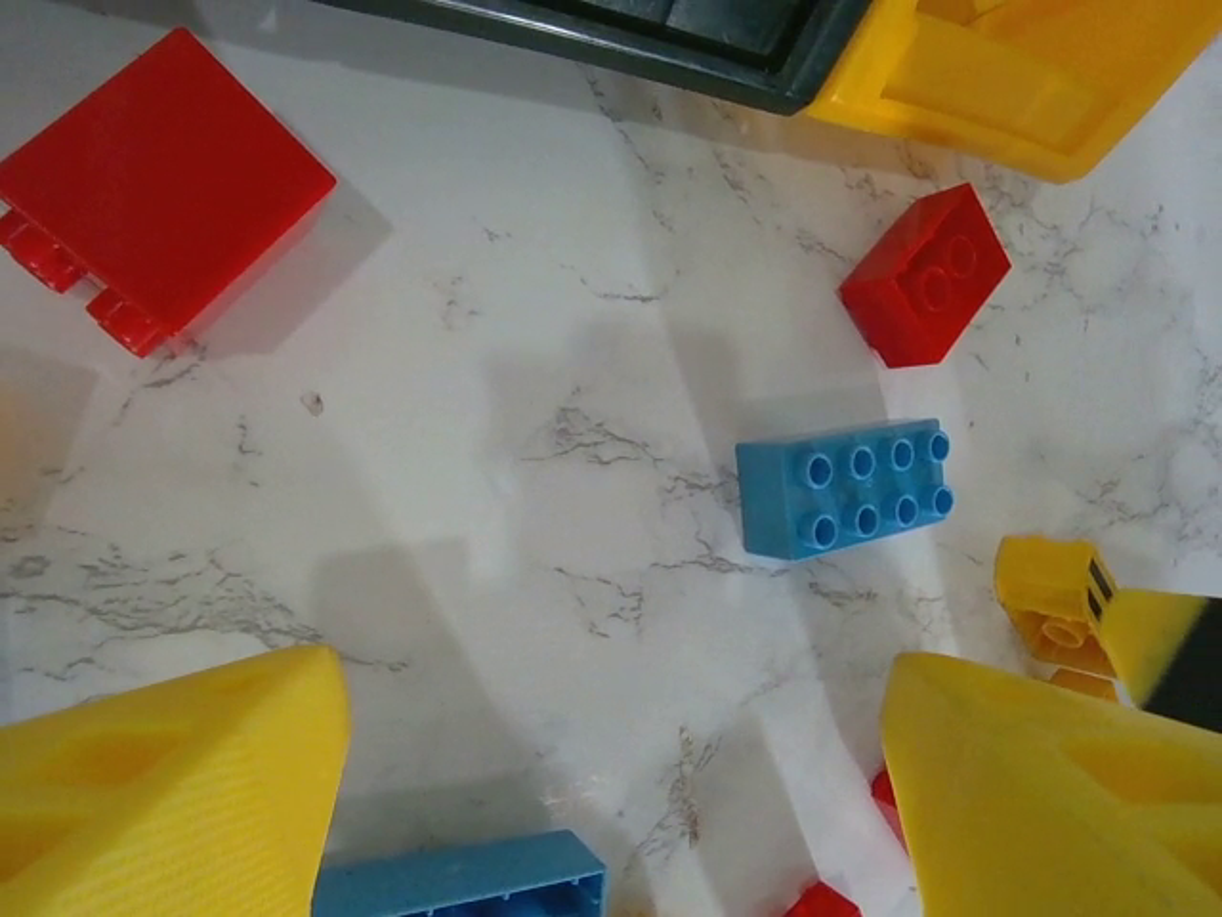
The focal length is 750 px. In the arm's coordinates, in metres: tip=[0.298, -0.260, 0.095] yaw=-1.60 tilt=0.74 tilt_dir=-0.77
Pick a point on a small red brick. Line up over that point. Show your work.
Small red brick: pixel (925, 272)
Where the gripper would land: (422, 587)
Error right in the picture ≈ 0.140 m
Error up in the picture ≈ 0.084 m
Picture right, in the arm's axes = (cos(yaw), sin(yaw)) = (cos(-1.60), sin(-1.60)) = (-0.029, -1.000)
Picture up, in the arm's axes = (-sin(yaw), cos(yaw)) = (1.000, -0.029)
Move = error right · picture right + error up · picture up = 0.140 · (-0.029, -1.000) + 0.084 · (1.000, -0.029) = (0.080, -0.142) m
Target = tip + move = (0.298, -0.260) + (0.080, -0.142) = (0.378, -0.402) m
Length of the move = √(0.080² + (-0.142)²) = 0.163 m
Lined up before moving (within 0.02 m)? 0.163 ≥ 0.02, so no
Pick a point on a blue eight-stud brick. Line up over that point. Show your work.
Blue eight-stud brick: pixel (846, 486)
Where the gripper would land: (422, 587)
Error right in the picture ≈ 0.111 m
Error up in the picture ≈ 0.022 m
Picture right, in the arm's axes = (cos(yaw), sin(yaw)) = (cos(-1.60), sin(-1.60)) = (-0.029, -1.000)
Picture up, in the arm's axes = (-sin(yaw), cos(yaw)) = (1.000, -0.029)
Move = error right · picture right + error up · picture up = 0.111 · (-0.029, -1.000) + 0.022 · (1.000, -0.029) = (0.019, -0.112) m
Target = tip + move = (0.298, -0.260) + (0.019, -0.112) = (0.317, -0.372) m
Length of the move = √(0.019² + (-0.112)²) = 0.114 m
Lined up before moving (within 0.02 m)? 0.114 ≥ 0.02, so no
